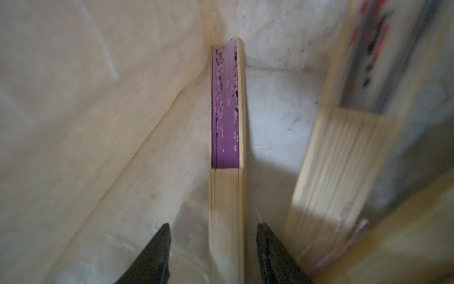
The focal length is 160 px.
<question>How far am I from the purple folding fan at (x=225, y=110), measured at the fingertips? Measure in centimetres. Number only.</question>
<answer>8.2</answer>
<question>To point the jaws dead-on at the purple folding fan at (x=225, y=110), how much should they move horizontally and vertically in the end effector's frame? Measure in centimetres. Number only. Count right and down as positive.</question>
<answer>(0.5, -5.1)</answer>
